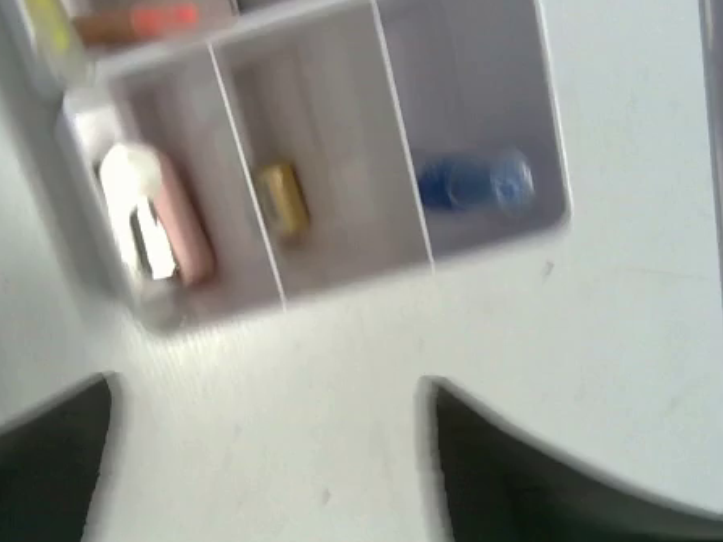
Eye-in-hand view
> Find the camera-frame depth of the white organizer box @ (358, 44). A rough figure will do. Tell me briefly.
About 8 inches from the camera.
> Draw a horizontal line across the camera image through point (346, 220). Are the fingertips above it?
Nope.
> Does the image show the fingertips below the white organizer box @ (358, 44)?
Yep.
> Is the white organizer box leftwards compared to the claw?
Nope
